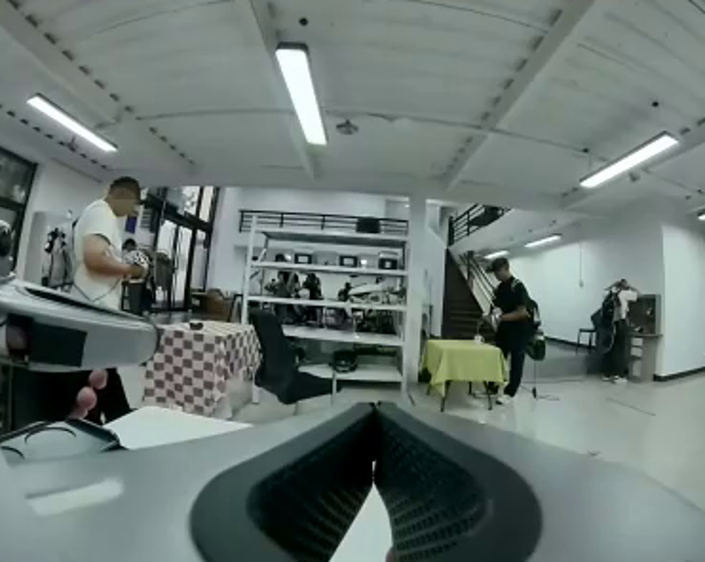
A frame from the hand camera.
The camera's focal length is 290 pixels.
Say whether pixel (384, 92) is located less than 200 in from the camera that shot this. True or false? True
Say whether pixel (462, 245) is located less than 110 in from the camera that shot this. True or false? False
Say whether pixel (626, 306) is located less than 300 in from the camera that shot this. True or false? True
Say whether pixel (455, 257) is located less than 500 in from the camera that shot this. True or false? True
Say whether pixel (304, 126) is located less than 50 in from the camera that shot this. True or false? False
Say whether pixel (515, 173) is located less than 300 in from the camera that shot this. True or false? True
